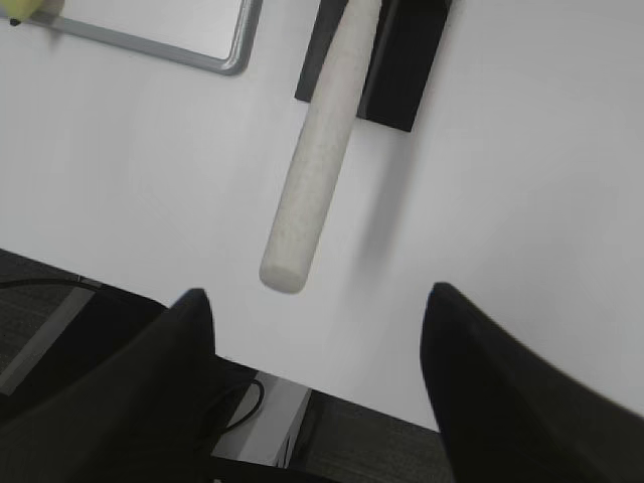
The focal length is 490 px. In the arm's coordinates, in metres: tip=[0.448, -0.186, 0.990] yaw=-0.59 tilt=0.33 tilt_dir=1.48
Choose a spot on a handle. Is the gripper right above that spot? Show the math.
Handle: at (309, 186)
Going straight down, the gripper lands at: (364, 220)
Error right in the picture: about -0.012 m
Error up in the picture: about 0.030 m
Picture right, in the arm's axes = (cos(yaw), sin(yaw)) = (cos(-0.59), sin(-0.59)) = (0.831, -0.556)
Picture up, in the arm's axes = (-sin(yaw), cos(yaw)) = (0.556, 0.831)
Move = error right * picture right + error up * picture up = -0.012 * (0.831, -0.556) + 0.030 * (0.556, 0.831) = (0.007, 0.032) m
Goal = tip + move = (0.448, -0.186) + (0.007, 0.032) = (0.455, -0.154) m
Distance to move = sqrt(0.007^2 + 0.032^2) = 0.033 m
Lined up (within 0.02 m)? 0.033 >= 0.02, so no
